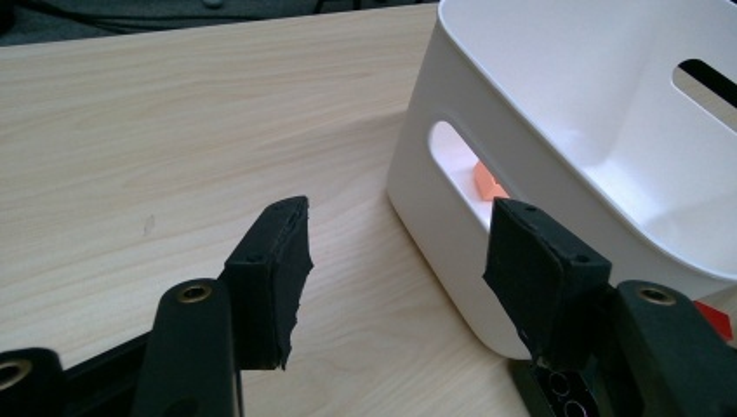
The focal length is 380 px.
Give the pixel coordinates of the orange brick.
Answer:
[487,185]

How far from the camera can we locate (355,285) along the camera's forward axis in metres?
0.254

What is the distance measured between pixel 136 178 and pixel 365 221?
0.168m

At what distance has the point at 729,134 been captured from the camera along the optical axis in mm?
287

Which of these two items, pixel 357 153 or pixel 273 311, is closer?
pixel 273 311

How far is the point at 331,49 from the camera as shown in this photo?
0.399 meters

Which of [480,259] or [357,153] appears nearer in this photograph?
[480,259]

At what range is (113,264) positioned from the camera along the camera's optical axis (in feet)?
0.759

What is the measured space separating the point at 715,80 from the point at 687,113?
1.064 feet

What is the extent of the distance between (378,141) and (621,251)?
0.755ft

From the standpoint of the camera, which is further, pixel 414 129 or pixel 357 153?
pixel 357 153

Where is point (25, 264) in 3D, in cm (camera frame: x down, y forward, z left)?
(3.3, 22.2, 20.4)

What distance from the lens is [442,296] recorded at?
0.261 meters

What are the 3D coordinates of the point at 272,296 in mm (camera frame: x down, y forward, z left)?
(17, 75, 19)

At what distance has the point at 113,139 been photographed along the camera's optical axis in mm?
283

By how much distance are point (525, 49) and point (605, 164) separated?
0.169 m

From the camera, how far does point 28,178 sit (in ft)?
0.831

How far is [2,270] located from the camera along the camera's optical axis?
0.218 m
